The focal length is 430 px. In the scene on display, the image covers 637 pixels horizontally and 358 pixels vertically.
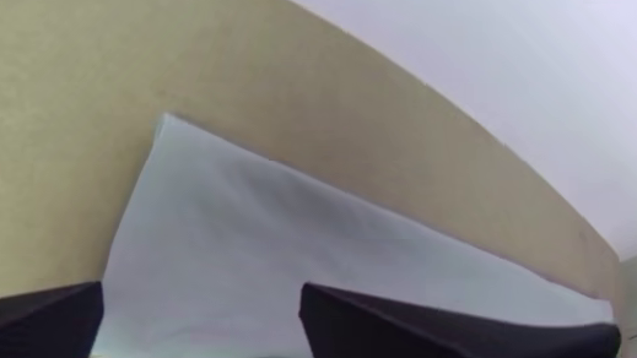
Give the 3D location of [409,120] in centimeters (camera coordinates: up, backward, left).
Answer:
(4.6, -33.8, -7.5)

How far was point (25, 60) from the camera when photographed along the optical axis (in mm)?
164

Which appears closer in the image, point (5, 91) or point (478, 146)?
point (5, 91)

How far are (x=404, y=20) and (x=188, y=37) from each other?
0.640ft

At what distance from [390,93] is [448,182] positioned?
3.36 inches

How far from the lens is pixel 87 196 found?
162mm

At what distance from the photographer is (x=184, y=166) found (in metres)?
0.198

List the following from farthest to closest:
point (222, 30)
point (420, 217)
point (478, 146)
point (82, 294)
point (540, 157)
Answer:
point (540, 157) → point (478, 146) → point (420, 217) → point (222, 30) → point (82, 294)

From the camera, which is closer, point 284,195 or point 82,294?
point 82,294

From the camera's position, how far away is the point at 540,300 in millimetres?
353

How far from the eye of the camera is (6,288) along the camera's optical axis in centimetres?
12.6

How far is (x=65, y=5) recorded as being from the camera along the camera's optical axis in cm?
18.9

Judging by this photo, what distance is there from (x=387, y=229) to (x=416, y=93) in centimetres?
15.1

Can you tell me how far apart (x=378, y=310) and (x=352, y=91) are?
9.66 inches

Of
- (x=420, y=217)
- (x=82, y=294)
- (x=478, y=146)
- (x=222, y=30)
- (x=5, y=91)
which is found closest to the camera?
(x=82, y=294)

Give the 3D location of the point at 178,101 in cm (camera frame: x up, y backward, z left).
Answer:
(4.1, -21.0, 7.2)

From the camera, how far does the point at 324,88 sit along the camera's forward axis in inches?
11.30

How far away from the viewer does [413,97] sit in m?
0.359

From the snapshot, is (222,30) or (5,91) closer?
(5,91)

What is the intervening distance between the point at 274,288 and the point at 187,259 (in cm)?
4.6

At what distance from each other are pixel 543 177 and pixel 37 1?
1.883 ft

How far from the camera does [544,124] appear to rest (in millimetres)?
455

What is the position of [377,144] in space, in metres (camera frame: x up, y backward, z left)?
(0.024, -0.298, -0.042)
